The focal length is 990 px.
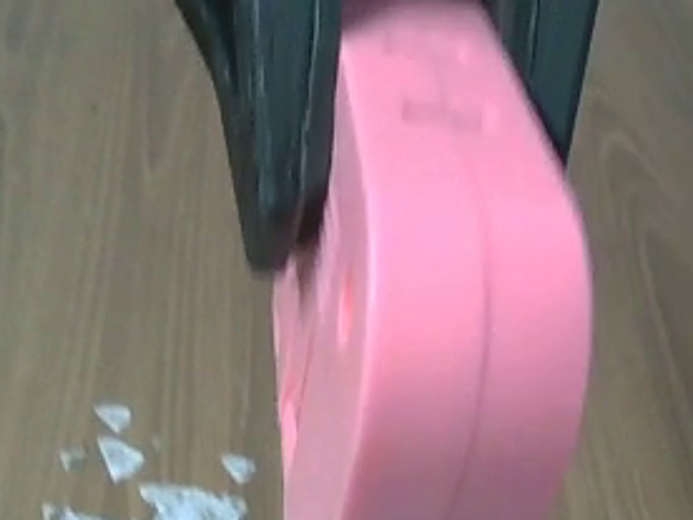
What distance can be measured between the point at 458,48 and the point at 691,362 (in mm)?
292

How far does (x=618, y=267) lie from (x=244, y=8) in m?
0.32

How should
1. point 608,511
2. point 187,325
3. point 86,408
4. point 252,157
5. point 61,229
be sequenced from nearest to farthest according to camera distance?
point 252,157 < point 608,511 < point 86,408 < point 187,325 < point 61,229

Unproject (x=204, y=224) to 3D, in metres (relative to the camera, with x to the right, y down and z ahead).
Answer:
(-0.057, -0.014, 0.399)

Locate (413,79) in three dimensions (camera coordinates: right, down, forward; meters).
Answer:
(0.006, -0.016, 0.089)

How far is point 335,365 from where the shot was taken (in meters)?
0.08

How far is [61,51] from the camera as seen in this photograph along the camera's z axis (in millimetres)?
484

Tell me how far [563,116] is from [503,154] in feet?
0.07

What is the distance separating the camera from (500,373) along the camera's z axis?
0.07 m

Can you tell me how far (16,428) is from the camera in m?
0.32

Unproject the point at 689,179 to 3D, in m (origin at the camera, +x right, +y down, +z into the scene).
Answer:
(0.153, -0.036, 0.435)

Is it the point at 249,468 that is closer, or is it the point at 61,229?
the point at 249,468

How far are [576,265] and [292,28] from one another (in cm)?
3.8

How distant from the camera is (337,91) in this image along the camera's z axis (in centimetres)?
9.2

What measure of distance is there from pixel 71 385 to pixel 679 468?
208 millimetres

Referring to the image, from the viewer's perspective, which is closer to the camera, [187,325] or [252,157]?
[252,157]

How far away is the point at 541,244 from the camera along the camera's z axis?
0.07 m

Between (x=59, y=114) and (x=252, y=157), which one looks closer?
(x=252, y=157)

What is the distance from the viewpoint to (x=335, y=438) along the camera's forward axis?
0.08m

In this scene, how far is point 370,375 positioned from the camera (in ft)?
0.22

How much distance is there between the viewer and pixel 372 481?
0.232 feet

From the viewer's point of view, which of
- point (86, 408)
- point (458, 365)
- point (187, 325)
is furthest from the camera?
point (187, 325)
